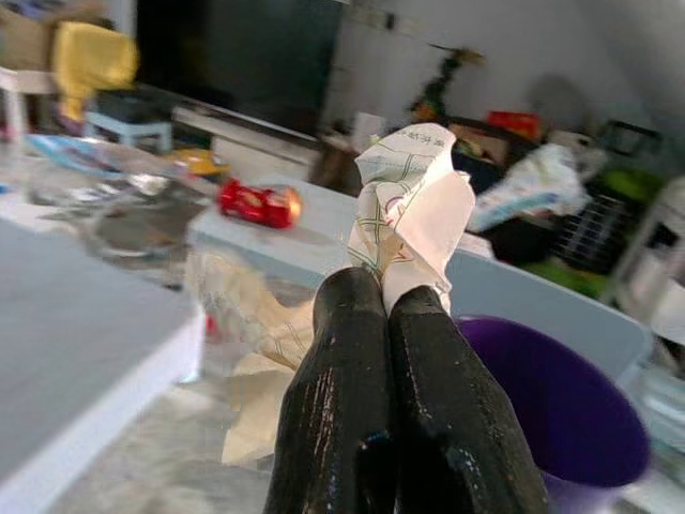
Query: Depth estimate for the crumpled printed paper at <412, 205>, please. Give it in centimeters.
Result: 10.7 cm
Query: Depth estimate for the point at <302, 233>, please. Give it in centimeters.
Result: 106.3 cm
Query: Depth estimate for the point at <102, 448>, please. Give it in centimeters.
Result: 22.9 cm
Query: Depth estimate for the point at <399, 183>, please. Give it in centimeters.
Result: 11.1 cm
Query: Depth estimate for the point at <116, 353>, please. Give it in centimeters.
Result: 26.1 cm
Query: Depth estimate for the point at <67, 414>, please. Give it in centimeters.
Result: 22.1 cm
